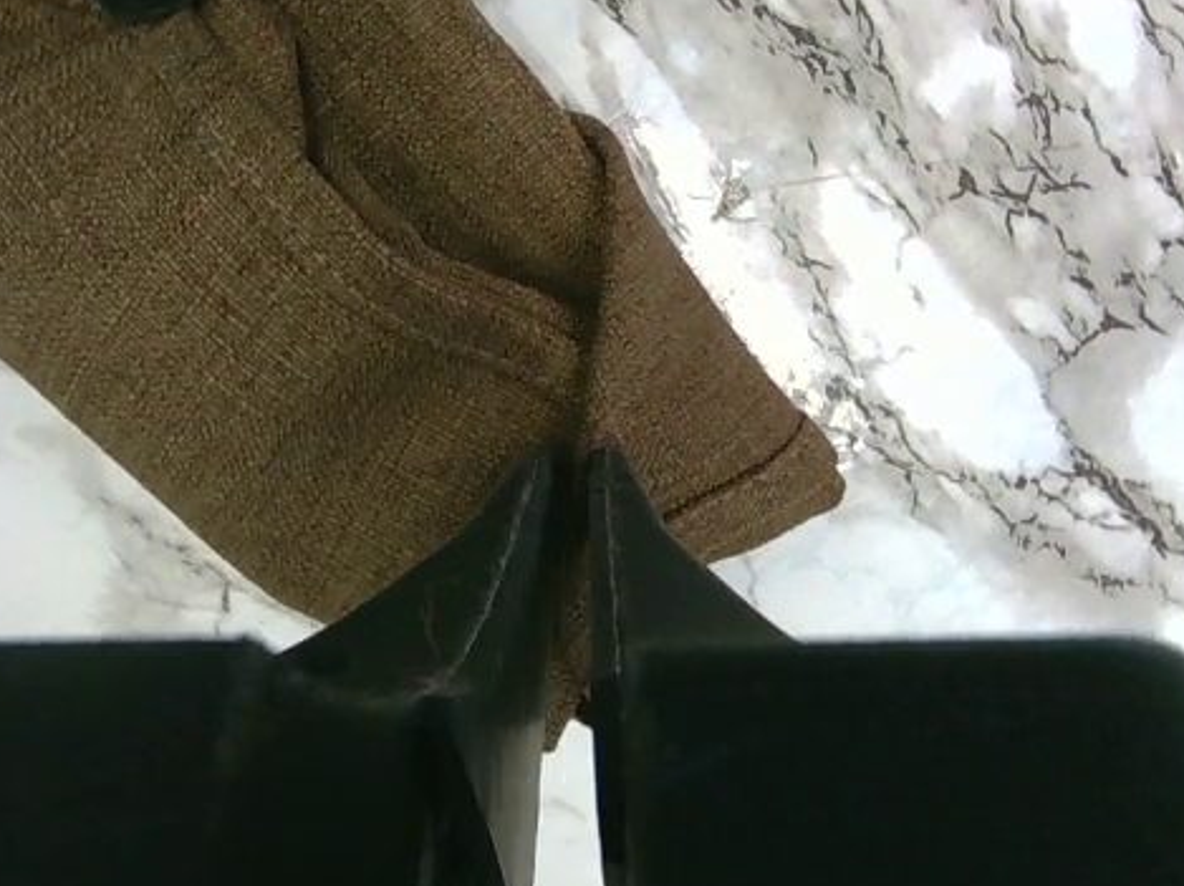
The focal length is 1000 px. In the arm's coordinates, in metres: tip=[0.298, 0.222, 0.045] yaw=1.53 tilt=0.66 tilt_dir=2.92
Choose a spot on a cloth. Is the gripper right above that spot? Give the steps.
Cloth: pixel (294, 238)
Where the gripper would land: (572, 474)
Error right in the image ≈ -0.038 m
Error up in the image ≈ 0.037 m
Image right, in the arm's axes = (cos(yaw), sin(yaw)) = (cos(1.53), sin(1.53)) = (0.041, 0.999)
Image up, in the arm's axes = (-sin(yaw), cos(yaw)) = (-0.999, 0.041)
Move = error right · image right + error up · image up = -0.038 · (0.041, 0.999) + 0.037 · (-0.999, 0.041) = (-0.039, -0.036) m
Goal = tip + move = (0.298, 0.222) + (-0.039, -0.036) = (0.259, 0.186) m
Distance to move = √((-0.039)² + (-0.036)²) = 0.053 m
Lined up (within 0.02 m)? 0.053 ≥ 0.02, so no
